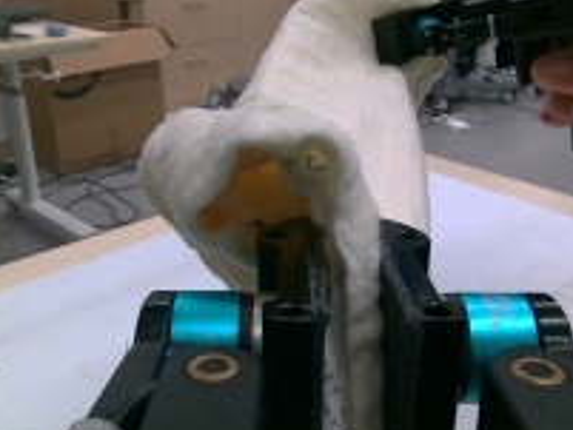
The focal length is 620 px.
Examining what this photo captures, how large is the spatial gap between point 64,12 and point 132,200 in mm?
866

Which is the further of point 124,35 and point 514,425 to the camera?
point 124,35

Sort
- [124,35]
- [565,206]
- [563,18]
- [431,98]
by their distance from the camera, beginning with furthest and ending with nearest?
1. [431,98]
2. [124,35]
3. [565,206]
4. [563,18]

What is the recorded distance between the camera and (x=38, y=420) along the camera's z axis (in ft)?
1.129

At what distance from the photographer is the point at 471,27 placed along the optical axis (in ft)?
0.984

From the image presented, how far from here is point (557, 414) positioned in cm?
6.2

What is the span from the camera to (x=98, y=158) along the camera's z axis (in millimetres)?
2571

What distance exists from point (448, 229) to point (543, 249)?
0.085 m

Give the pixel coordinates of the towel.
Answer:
[315,115]

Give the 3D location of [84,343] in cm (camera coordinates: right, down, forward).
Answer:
(-13.7, 8.7, 41.1)

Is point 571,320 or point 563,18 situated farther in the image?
point 571,320

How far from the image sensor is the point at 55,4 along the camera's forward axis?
247.9 cm

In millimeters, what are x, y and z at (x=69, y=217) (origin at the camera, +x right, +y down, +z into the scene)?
(-693, 10, 1969)

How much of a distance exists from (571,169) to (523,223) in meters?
2.354

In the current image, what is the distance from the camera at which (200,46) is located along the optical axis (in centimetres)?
310.6

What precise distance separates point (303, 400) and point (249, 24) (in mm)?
3380

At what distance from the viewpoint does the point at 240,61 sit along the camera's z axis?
10.883ft

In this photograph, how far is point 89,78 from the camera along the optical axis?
242.3cm
